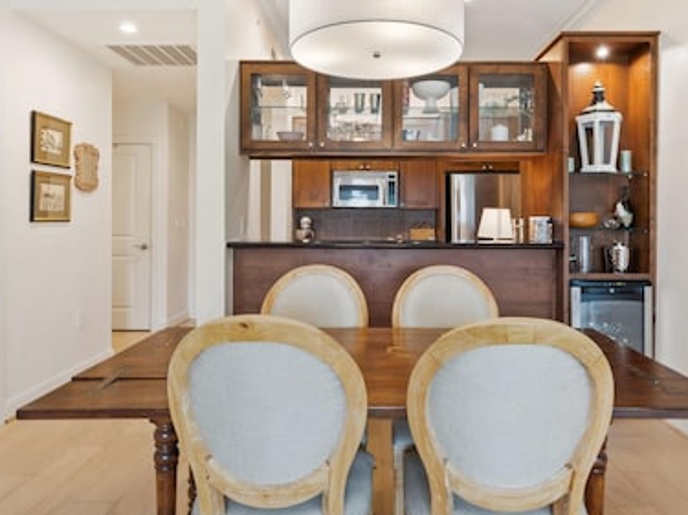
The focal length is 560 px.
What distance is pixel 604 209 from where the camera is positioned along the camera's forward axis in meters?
3.38

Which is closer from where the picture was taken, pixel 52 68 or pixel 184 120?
pixel 52 68

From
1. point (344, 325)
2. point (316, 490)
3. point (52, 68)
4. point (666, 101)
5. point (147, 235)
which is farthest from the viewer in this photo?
point (147, 235)

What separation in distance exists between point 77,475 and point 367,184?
3.79m

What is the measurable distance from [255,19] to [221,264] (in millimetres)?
1884

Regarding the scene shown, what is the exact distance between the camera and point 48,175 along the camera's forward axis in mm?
3676

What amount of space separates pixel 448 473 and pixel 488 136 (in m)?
2.51

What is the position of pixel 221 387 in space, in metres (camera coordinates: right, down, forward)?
(-0.28, 0.29, 1.33)

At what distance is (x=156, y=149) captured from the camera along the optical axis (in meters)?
6.02

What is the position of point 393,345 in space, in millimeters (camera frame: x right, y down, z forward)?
(180, 308, 2023)

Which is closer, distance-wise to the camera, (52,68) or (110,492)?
(110,492)

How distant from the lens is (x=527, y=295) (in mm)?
3237

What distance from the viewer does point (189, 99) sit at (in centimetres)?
588

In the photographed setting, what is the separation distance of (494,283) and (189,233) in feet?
14.8

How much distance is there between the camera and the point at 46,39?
3594mm

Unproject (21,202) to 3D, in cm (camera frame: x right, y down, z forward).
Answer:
(-191, -34, 346)

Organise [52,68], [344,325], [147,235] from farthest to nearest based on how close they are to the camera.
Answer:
[147,235] > [52,68] > [344,325]

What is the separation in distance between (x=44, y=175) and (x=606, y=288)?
3503 mm

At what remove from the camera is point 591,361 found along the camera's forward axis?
1.21 metres

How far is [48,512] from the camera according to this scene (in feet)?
7.83

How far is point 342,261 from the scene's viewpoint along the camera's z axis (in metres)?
3.28

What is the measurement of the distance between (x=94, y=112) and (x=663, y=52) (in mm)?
3892

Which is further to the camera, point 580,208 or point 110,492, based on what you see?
point 580,208
